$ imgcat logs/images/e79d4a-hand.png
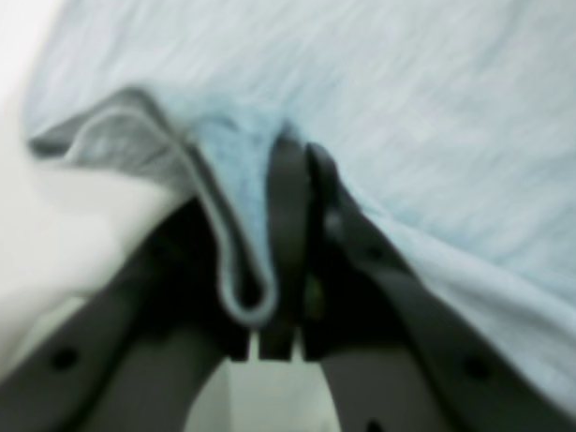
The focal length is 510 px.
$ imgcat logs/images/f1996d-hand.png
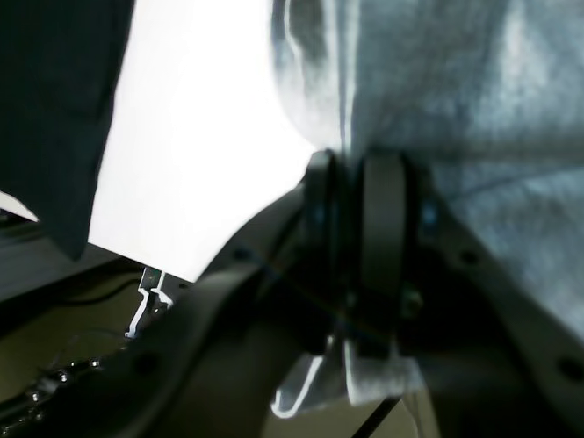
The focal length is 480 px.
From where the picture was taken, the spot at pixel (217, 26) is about 27.7 centimetres away.
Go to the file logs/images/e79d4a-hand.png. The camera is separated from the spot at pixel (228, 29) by 13.8 centimetres.
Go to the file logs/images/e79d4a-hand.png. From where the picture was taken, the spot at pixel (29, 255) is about 14.0 centimetres away.
